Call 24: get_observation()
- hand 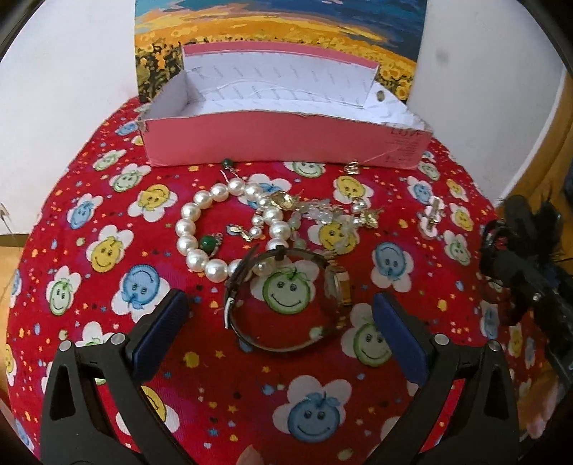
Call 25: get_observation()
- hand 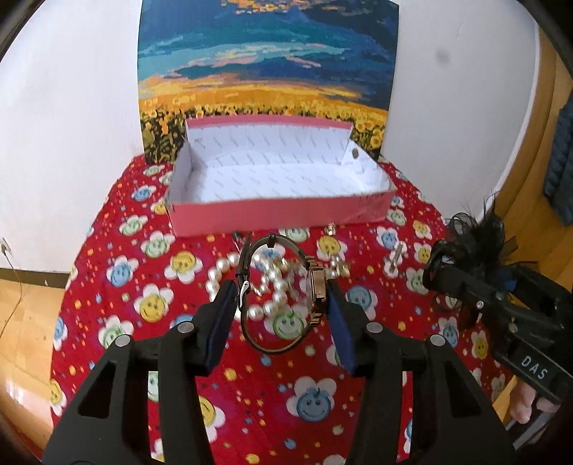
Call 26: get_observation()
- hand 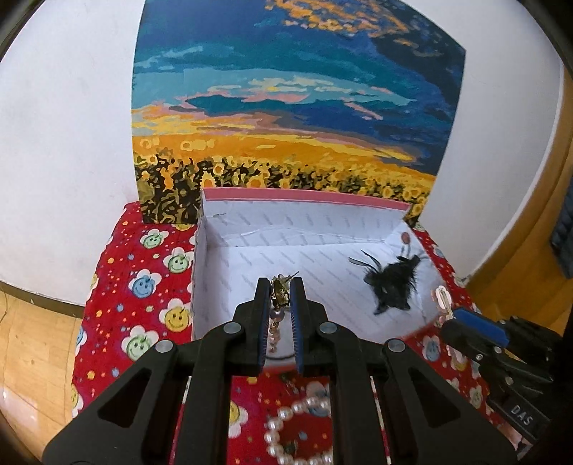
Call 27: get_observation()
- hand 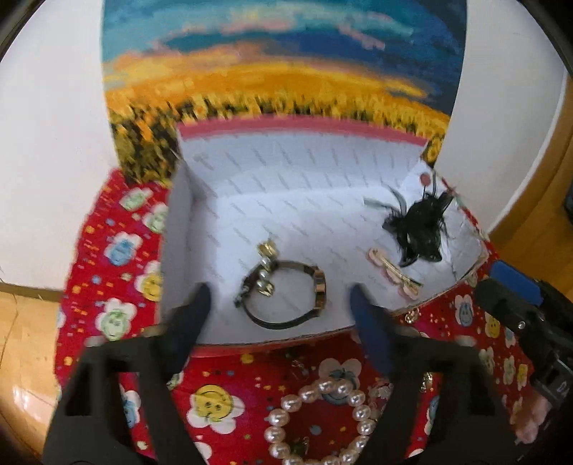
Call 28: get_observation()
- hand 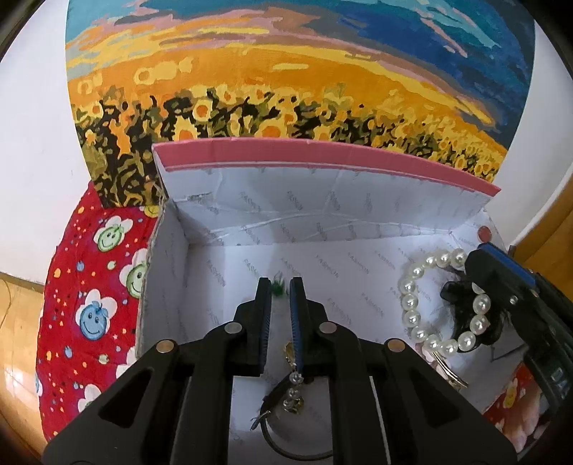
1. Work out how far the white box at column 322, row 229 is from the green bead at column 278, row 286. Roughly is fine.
6 cm
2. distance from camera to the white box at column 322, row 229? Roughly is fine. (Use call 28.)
17 cm
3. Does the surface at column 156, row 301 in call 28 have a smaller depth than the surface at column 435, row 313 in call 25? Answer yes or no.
yes
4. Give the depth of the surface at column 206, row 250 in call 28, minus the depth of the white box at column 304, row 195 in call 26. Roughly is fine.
-9 cm
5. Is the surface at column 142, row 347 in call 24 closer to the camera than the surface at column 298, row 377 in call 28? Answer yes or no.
yes
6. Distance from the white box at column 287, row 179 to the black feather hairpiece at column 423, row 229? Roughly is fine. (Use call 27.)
15 cm
